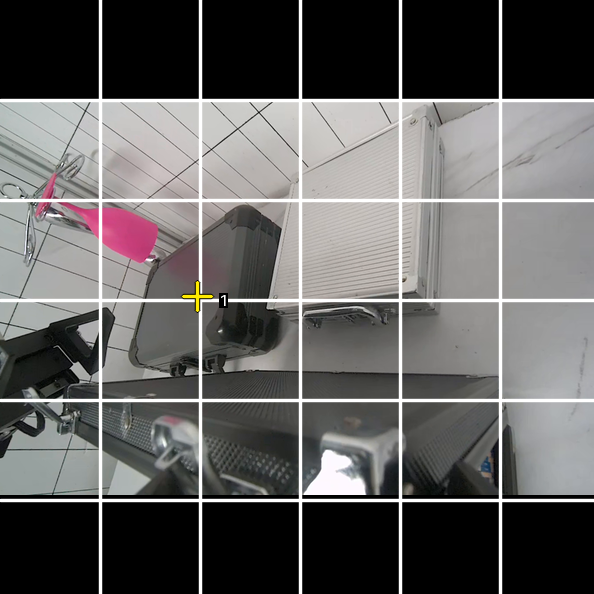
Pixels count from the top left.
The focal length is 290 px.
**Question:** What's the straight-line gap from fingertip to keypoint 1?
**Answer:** about 42.4 centimeters

